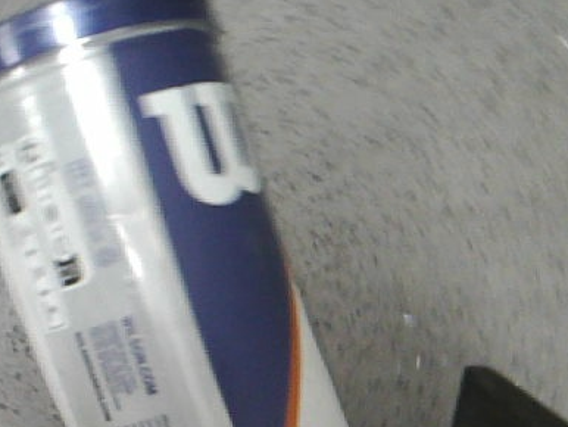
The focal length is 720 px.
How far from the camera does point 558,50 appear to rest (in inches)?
11.23

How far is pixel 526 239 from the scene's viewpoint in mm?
279

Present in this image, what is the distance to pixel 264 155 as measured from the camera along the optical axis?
0.823 feet

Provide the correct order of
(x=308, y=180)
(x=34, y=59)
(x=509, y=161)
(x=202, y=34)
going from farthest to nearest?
(x=509, y=161), (x=308, y=180), (x=202, y=34), (x=34, y=59)

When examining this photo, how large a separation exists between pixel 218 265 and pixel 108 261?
0.085 ft

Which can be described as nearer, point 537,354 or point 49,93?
point 49,93

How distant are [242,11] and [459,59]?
0.083 meters

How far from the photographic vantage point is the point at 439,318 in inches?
10.56

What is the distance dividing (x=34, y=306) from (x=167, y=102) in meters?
0.058

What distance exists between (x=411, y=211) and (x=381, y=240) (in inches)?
0.61

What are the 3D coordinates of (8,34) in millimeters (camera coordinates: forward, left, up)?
(158, 61, 40)

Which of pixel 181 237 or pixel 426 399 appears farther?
pixel 426 399

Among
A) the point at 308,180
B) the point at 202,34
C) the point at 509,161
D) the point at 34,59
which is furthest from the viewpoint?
the point at 509,161

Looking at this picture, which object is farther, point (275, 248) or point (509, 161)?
point (509, 161)

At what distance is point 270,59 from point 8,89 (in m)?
0.112

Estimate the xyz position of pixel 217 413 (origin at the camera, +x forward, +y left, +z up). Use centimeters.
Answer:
(16.9, 1.6, -4.7)

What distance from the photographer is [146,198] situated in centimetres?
16.4

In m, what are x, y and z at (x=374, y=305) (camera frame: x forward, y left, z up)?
(0.261, -0.032, -0.033)

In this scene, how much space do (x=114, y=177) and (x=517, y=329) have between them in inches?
6.98

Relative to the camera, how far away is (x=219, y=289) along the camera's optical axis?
0.170m

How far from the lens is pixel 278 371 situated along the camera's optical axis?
0.581 feet

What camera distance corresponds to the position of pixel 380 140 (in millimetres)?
263

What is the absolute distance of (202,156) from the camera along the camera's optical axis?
0.560 ft
